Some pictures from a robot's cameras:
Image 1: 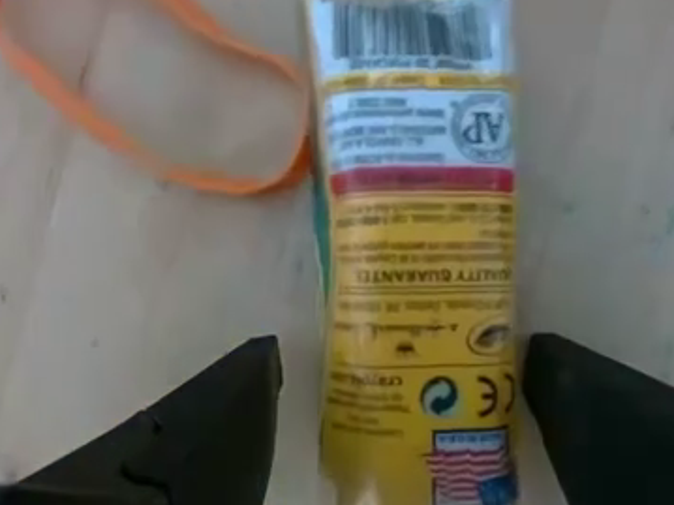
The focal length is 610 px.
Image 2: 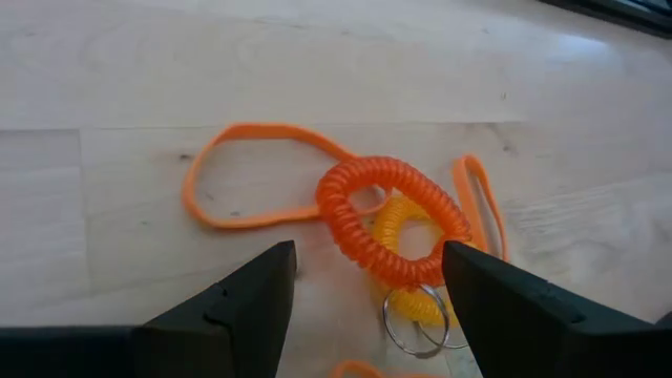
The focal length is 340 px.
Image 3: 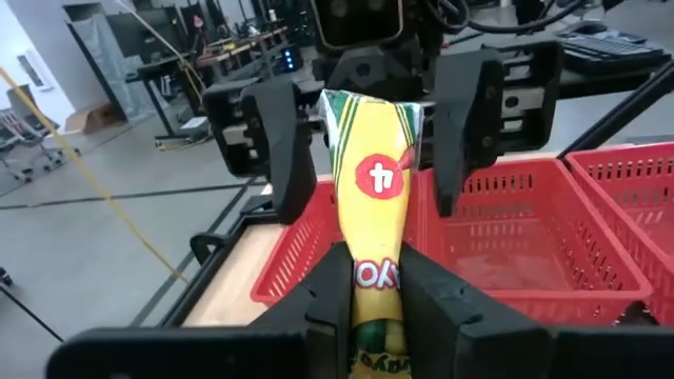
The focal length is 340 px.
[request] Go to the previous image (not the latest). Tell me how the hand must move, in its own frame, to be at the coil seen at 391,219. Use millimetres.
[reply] Right 10 mm, up 1 mm, forward 21 mm.
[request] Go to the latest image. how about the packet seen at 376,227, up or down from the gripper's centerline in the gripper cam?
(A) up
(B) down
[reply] (A)
